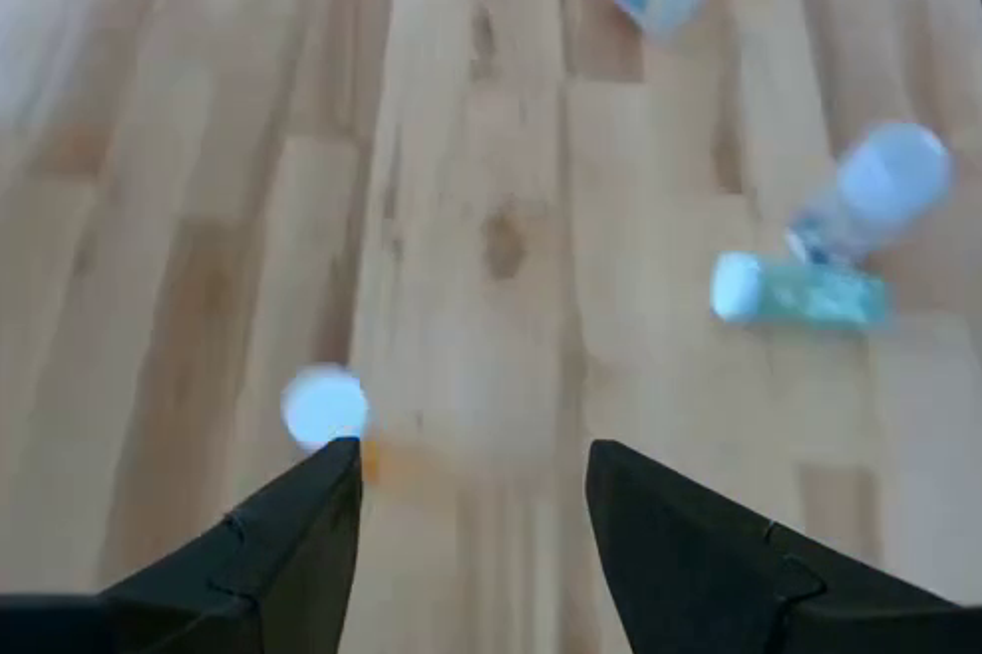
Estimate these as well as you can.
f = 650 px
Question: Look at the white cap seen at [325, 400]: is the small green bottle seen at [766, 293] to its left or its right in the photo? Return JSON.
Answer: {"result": "right"}

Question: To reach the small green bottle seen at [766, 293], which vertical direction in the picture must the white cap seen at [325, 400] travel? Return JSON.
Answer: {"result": "up"}

